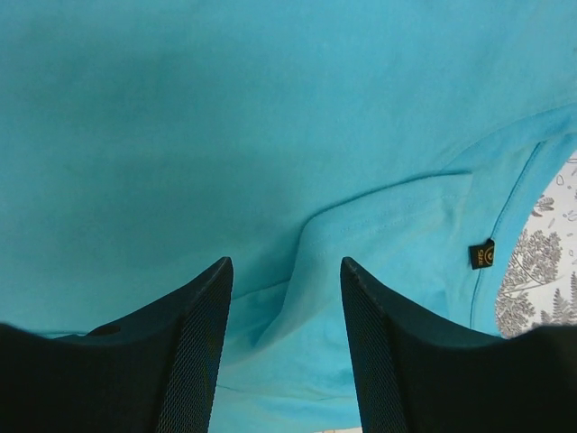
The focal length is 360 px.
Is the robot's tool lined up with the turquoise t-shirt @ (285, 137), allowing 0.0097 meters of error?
no
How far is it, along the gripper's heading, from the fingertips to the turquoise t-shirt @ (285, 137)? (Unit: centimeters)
Estimated 5.6 centimeters.
